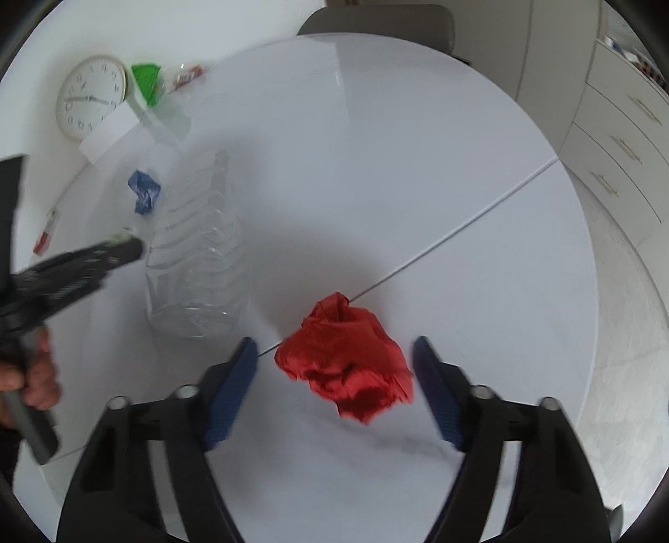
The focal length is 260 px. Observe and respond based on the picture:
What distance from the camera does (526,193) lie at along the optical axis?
0.166 metres

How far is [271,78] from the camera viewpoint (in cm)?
33.8

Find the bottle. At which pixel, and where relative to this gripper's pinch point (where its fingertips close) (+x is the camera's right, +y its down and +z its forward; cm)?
(196, 259), offset (-11.5, -4.9, 6.3)

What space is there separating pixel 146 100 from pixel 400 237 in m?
0.808

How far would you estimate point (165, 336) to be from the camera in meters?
0.168

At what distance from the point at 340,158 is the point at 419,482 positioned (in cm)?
24.6

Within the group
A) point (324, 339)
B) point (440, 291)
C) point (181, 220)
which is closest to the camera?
point (324, 339)

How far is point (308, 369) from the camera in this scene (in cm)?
10.2

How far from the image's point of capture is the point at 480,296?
14.1 cm

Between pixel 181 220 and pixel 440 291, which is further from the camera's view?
pixel 181 220

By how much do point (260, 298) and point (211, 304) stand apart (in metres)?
0.040

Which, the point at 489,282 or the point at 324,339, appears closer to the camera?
the point at 324,339

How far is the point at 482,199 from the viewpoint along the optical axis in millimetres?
170

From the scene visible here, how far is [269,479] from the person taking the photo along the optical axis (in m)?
0.116

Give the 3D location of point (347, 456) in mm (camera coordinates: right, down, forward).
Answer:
(8, 100, 117)

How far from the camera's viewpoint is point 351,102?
0.827ft

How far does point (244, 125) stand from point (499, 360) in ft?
1.145

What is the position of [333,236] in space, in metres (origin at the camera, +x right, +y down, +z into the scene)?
(0.000, -0.027, 0.177)
